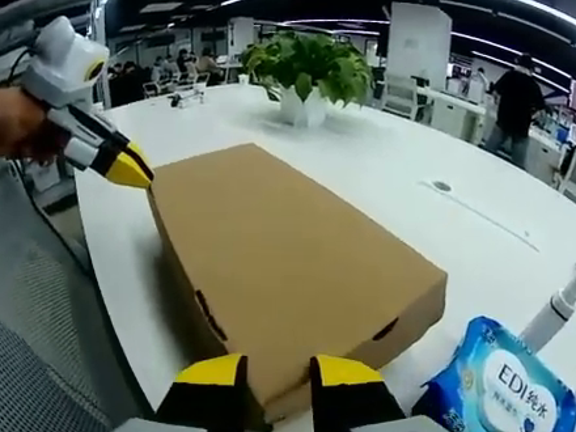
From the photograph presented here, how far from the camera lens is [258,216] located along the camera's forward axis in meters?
0.220

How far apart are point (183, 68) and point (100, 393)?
6.498m

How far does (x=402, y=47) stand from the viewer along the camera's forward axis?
14.712 feet

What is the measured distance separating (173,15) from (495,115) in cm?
678.0

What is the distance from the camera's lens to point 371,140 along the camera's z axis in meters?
0.729

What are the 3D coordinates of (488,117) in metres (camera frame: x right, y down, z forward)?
(2.239, -1.144, 2.331)

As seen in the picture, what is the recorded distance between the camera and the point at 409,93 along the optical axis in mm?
2913

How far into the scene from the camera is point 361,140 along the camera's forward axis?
0.718 metres

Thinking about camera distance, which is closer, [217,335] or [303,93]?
[217,335]

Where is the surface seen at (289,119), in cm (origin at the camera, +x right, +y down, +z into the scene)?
(0.8, -29.6, 81.1)

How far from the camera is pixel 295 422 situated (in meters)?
0.163

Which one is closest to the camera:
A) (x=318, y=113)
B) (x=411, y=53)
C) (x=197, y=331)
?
(x=197, y=331)

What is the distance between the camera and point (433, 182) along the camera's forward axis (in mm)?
529

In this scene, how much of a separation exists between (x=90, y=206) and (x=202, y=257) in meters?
0.371

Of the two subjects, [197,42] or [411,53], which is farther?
[197,42]

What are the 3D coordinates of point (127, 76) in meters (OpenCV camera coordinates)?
(-1.714, -1.566, 2.362)

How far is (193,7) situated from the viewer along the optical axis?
4858 millimetres

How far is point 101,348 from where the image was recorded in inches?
7.69

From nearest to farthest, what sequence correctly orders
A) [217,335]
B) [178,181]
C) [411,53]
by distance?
[217,335] → [178,181] → [411,53]

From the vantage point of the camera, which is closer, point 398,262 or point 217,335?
point 217,335

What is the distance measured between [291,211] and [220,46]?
24.051 feet

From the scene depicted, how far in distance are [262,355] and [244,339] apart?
0.043 feet

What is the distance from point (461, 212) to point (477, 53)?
6483 mm
